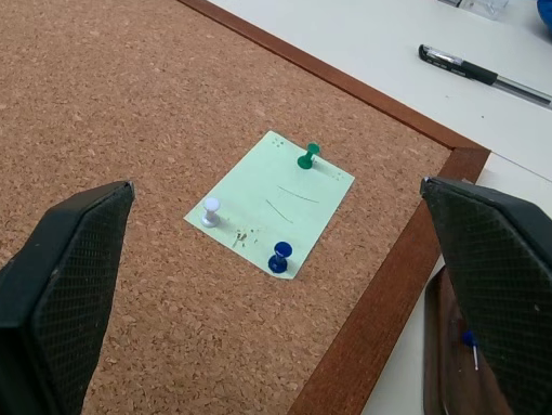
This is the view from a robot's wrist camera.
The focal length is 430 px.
From which side should air be blown at the corkboard near x=54, y=78 to move it toward the photo's middle, right or left? left
Cropping away the half of the image with the corkboard near x=54, y=78, which half would be kept, right or left? right
